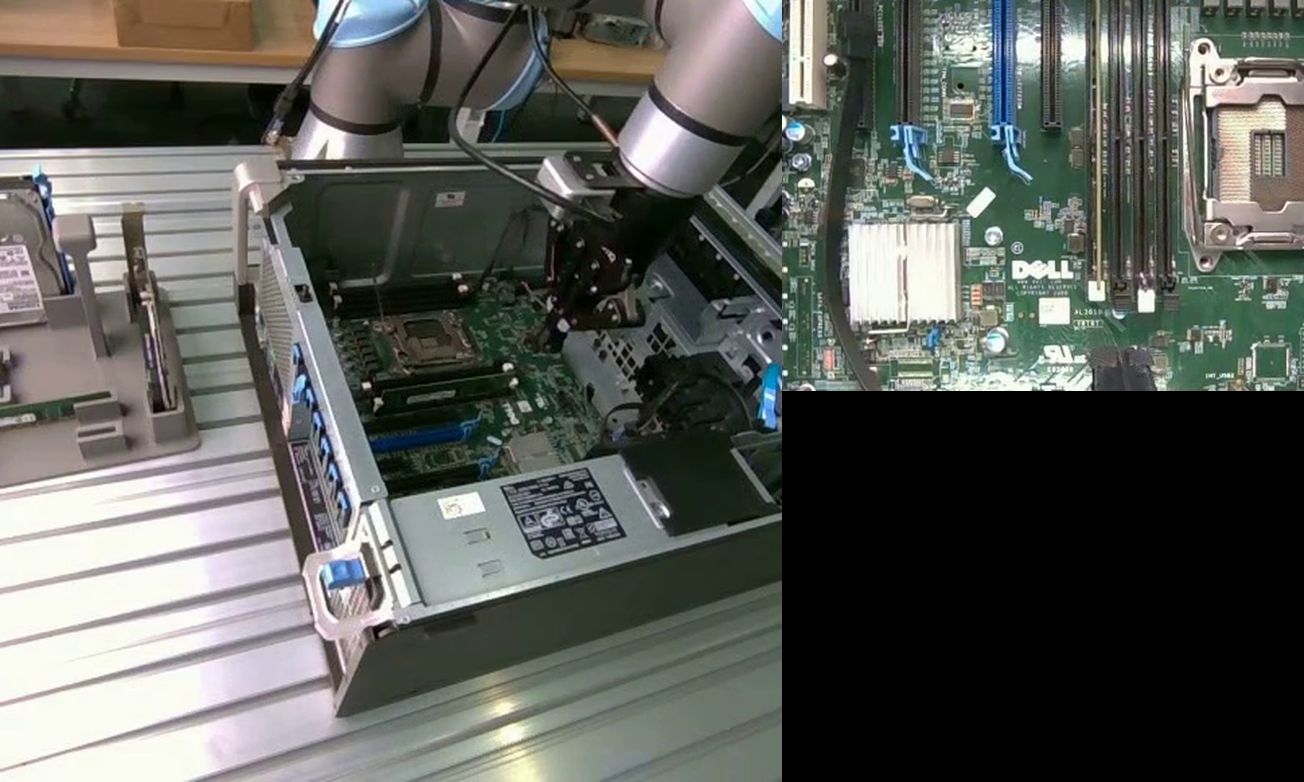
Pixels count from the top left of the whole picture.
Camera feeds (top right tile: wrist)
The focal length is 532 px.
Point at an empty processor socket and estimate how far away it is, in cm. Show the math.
Location: (1267, 148)
Edges: (1266, 58), (1270, 250)
Size in the image = √((1270 - 1266)² + (250 - 58)²) = 192 px
Real size ≈ 8.5 cm
Distance from the camera = focal length × real size / size in the image = 532 × 8.5 / 192 = 23.6 cm
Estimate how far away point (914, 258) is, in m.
0.22
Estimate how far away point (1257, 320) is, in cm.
23.7
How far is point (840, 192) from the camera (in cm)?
22.3
